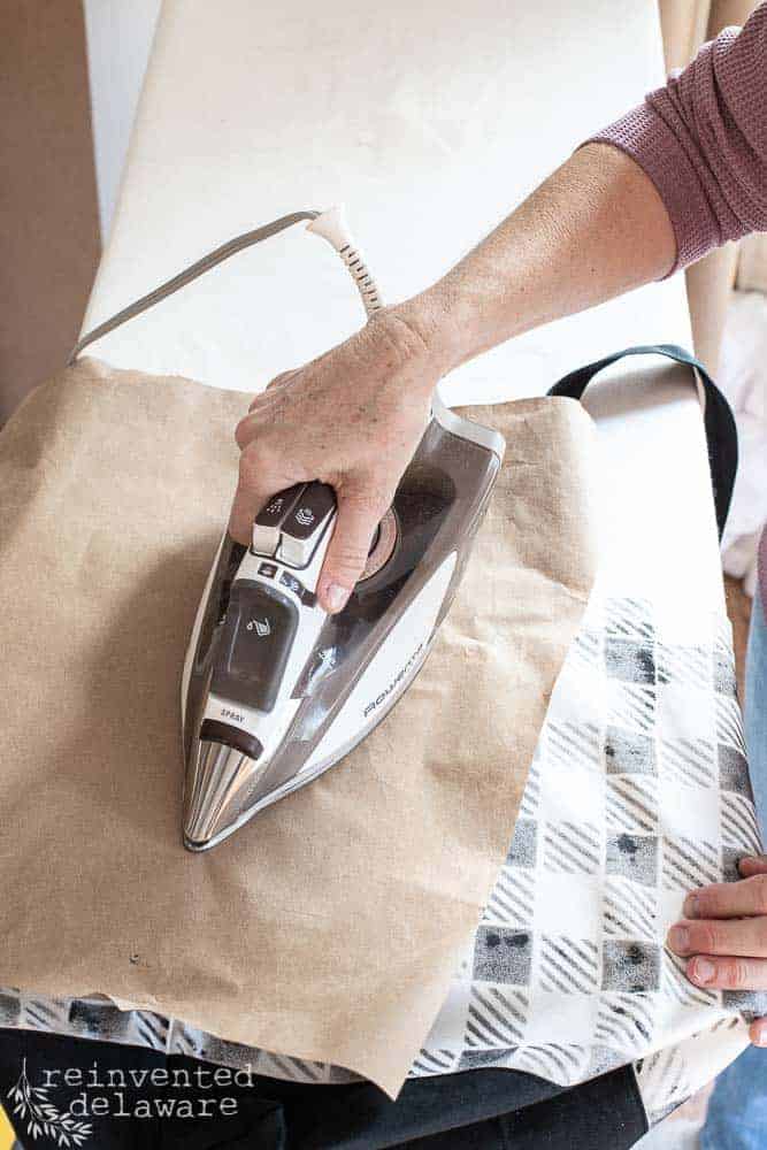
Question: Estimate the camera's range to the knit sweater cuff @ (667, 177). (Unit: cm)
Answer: 104.9 centimeters

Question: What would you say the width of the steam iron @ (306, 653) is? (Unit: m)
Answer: 0.121 meters

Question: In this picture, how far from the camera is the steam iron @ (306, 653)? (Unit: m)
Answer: 0.929 meters

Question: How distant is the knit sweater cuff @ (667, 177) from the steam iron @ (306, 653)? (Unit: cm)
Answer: 36.8 centimeters

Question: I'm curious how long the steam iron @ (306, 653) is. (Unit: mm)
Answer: 270 millimeters

